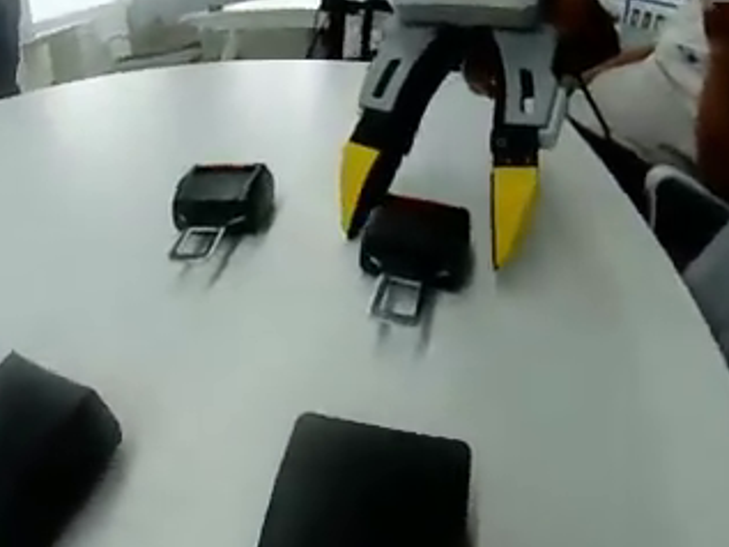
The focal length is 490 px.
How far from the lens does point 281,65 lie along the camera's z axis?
65.0cm

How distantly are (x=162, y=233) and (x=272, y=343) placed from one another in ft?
0.39

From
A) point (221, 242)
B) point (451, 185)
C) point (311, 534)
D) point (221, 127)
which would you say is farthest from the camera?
point (221, 127)

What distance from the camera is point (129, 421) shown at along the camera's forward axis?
0.526ft

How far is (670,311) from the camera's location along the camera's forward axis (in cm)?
24.4

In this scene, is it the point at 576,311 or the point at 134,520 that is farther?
the point at 576,311

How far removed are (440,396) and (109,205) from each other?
25.0 centimetres

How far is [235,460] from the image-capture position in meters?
0.15

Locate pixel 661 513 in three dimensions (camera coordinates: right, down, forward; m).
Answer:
(0.114, 0.082, 0.142)

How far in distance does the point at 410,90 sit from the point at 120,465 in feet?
0.76

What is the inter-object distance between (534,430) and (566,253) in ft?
0.46

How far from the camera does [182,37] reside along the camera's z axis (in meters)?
2.74

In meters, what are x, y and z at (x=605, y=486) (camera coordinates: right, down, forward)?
(0.091, 0.073, 0.152)

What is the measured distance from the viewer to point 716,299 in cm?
25.4

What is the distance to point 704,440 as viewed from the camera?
17.2 cm

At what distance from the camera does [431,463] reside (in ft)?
0.41

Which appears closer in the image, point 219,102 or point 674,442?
point 674,442

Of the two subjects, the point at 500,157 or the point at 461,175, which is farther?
the point at 461,175

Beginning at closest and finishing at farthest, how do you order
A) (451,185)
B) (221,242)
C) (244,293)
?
1. (244,293)
2. (221,242)
3. (451,185)

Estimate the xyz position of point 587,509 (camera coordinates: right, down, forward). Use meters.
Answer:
(0.080, 0.078, 0.144)

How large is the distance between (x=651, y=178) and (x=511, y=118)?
763 mm

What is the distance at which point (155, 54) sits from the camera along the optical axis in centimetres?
267.7

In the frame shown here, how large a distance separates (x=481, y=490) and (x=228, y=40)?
2339 millimetres
